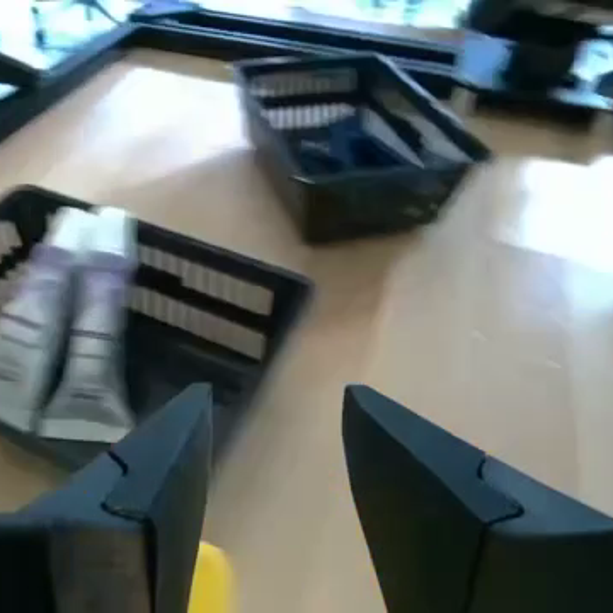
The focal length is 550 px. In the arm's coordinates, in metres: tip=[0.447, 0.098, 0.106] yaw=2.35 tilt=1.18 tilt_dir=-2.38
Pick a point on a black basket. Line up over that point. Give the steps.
Black basket: pixel (368, 152)
Spot straight below the gripper: (244, 611)
Error right in the picture ~ 0.087 m
Error up in the picture ~ 0.275 m
Picture right, in the arm's axes = (cos(yaw), sin(yaw)) = (cos(2.35), sin(2.35)) = (-0.703, 0.711)
Picture up, in the arm's axes = (-sin(yaw), cos(yaw)) = (-0.711, -0.703)
Move = error right * picture right + error up * picture up = 0.087 * (-0.703, 0.711) + 0.275 * (-0.711, -0.703) = (-0.257, -0.131) m
Goal = tip + move = (0.447, 0.098) + (-0.257, -0.131) = (0.190, -0.033) m
Length of the move = sqrt((-0.257)**2 + (-0.131)**2) = 0.288 m
Lined up to begin with (within 0.02 m)? 0.288 >= 0.02, so no
